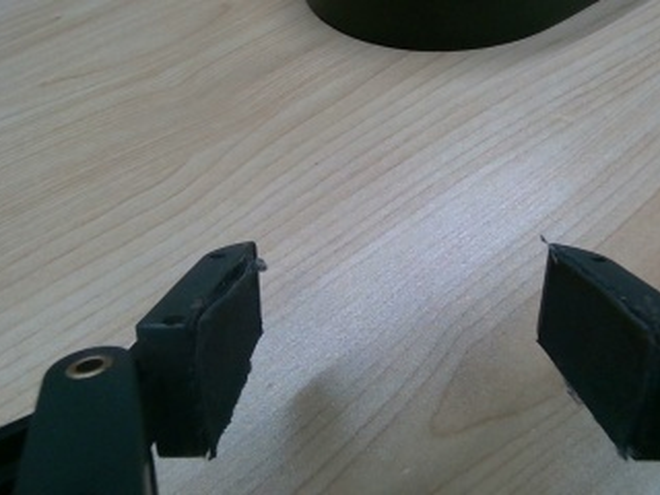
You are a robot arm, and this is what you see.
point (314, 256) depth from viewpoint: 0.143 m.
camera range to point (333, 463): 0.109 m.
point (491, 427) depth from viewpoint: 0.108 m.
more distant: point (207, 93) or point (487, 471): Point (207, 93).
depth of point (349, 133): 0.171 m.
d(point (487, 471), point (333, 463)): 0.037 m.
point (225, 108) depth: 0.189 m.
